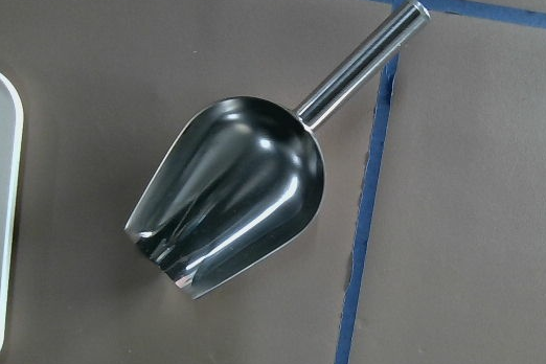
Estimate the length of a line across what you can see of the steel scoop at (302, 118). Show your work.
True span ≈ 23.5 cm
Edges: (157, 264), (419, 2)
Apparent span = √((419 − 157)² + (264 − 2)²) = 371 px
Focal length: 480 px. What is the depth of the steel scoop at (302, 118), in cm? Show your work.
Distance = focal length × true span / apparent span = 480 × 23.5 / 371 = 30.4 cm
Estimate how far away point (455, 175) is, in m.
0.342
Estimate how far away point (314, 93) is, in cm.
29.1
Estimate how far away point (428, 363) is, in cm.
35.8
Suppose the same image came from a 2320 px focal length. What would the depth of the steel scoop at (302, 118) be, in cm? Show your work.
Distance = focal length × true span / apparent span = 2320 × 23.5 / 371 = 147.0 cm
